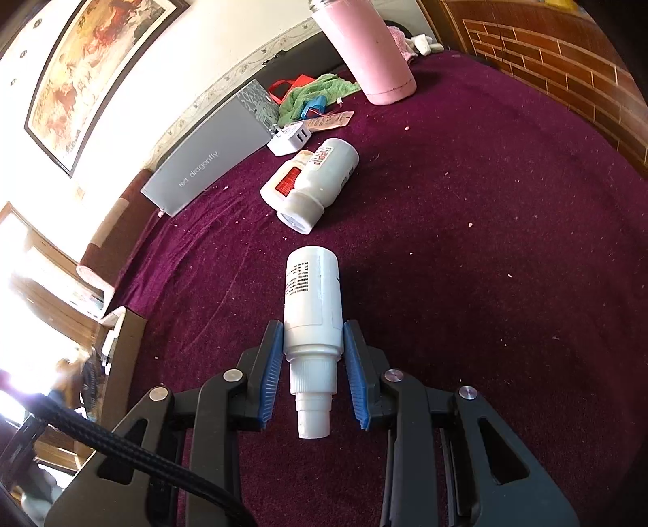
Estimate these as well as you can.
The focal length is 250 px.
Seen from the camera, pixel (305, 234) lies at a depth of 18.7 centimetres.
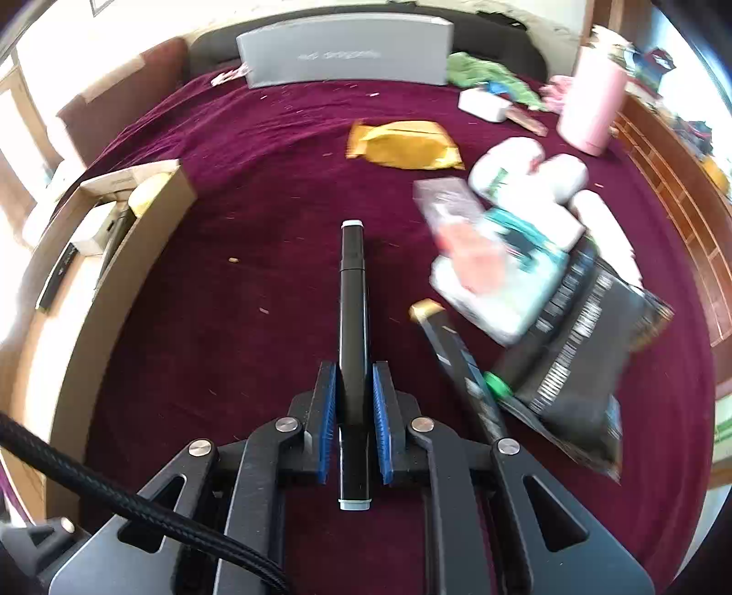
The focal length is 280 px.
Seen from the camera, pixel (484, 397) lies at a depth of 10.4 centimetres.
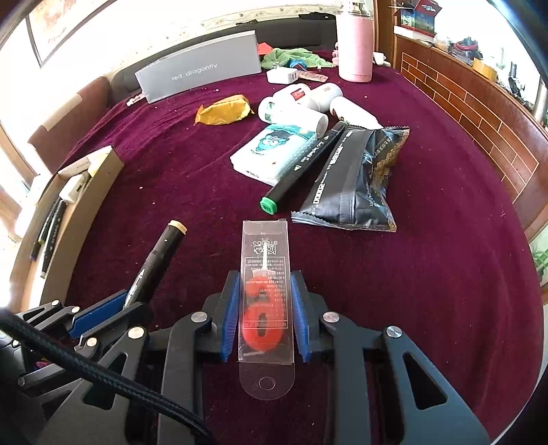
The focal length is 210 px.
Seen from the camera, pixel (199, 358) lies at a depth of 6.0 centimetres.
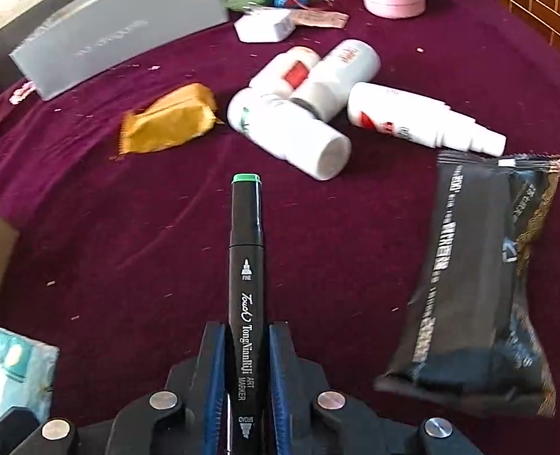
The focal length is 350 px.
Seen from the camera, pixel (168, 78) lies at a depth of 32.4 centimetres.
